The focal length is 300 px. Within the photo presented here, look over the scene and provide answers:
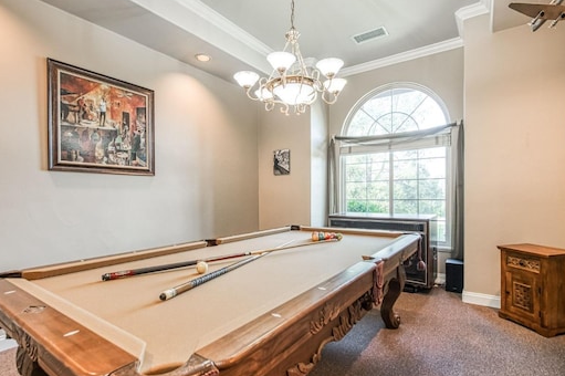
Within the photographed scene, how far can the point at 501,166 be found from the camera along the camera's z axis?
293cm

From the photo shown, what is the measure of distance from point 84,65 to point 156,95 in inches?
28.2

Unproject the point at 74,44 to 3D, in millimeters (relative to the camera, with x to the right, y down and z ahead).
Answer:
(-1839, -1268, 2774)

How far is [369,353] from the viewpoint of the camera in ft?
7.17

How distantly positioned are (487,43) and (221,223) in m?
3.67

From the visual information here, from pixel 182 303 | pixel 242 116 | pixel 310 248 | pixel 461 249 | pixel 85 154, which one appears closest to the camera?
pixel 182 303

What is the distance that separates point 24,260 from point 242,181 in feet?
8.67

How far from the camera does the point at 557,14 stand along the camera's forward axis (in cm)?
155

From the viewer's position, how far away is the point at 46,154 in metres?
2.60

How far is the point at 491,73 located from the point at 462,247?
1910 mm

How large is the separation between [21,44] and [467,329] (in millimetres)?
4293

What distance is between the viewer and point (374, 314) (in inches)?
113

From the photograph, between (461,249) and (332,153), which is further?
(332,153)

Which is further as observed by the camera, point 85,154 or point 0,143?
point 85,154

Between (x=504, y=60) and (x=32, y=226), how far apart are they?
4.49 metres

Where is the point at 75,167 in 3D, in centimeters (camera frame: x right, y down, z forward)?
(-181, -18, 274)

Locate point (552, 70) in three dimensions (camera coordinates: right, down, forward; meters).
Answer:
(2.44, -1.06, 2.69)

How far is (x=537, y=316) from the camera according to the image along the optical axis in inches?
94.1

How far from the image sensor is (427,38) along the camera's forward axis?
12.0 ft

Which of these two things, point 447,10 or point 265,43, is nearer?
point 447,10

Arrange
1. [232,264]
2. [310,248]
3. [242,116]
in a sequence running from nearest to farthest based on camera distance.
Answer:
[232,264] → [310,248] → [242,116]

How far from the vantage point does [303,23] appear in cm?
339

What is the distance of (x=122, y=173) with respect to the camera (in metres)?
3.07
